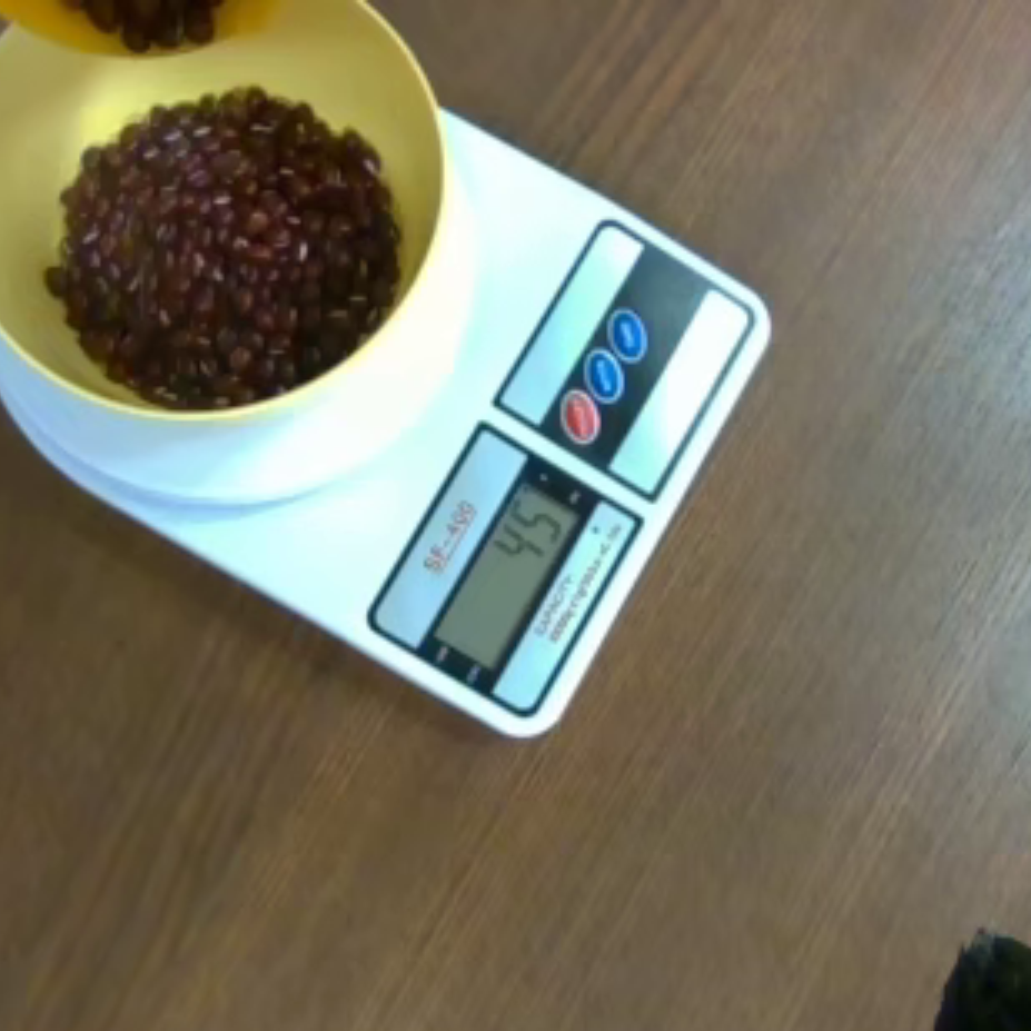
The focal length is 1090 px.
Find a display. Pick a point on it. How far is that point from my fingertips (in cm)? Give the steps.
Where the fingertips would meet: pixel (444, 986), depth ≈ 9.5 cm
Display: pixel (478, 622), depth ≈ 31.0 cm
Ahead = object depth − fingertip depth = 31.0 − 9.5 = 21.5 cm
Right of the fingertips ≈ 0.8 cm
Down from the fingertips ≈ -2.8 cm
Distance = √(ahead² + right² + down²) = √(21.5² + 0.8² + (-2.8)²) = 21.7 cm
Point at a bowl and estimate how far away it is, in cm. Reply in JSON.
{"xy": [58, 98], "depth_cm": 28.0}
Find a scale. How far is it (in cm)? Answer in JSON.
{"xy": [442, 515], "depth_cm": 31.0}
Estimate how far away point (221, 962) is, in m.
0.314
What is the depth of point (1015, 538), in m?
0.336
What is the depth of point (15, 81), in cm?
26.7
